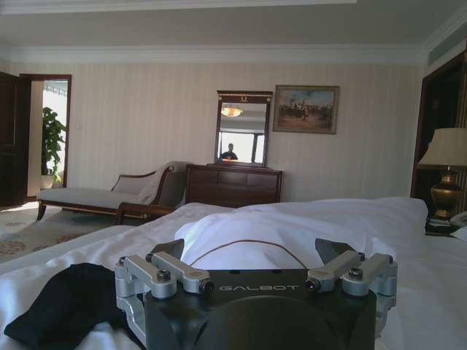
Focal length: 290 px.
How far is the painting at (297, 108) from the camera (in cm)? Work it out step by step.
Actual size ≈ 77.2 cm
Edge pixels: (275, 107), (337, 110)
Size in pixels = √((337 - 275)² + (110 - 107)²) = 62 px
Distance = focal length · actual size / size in pixels = 290 · 77.2 / 62 = 361.1 cm
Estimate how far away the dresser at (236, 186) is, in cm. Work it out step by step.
Actual size ≈ 111.9 cm
Edge pixels: (187, 183), (280, 190)
Size in pixels = √((280 - 187)² + (190 - 183)²) = 93 px
Distance = focal length · actual size / size in pixels = 290 · 111.9 / 93 = 348.9 cm
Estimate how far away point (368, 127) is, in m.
3.52
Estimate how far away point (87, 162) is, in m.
4.29
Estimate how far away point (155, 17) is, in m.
3.16
